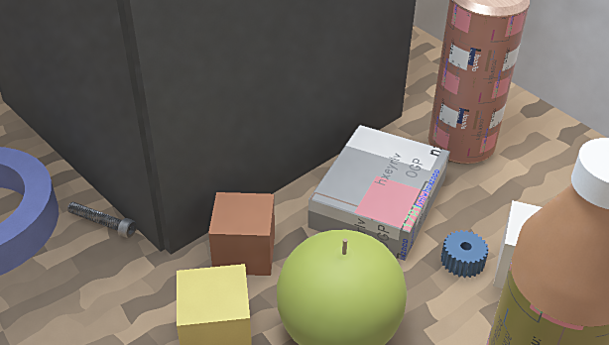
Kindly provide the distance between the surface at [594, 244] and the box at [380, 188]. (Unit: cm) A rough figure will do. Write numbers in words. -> Twenty-one centimetres
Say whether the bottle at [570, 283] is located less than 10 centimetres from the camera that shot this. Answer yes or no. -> No
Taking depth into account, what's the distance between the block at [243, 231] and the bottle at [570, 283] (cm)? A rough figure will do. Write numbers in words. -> Twenty-one centimetres
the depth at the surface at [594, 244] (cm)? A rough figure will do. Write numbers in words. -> Twenty-nine centimetres
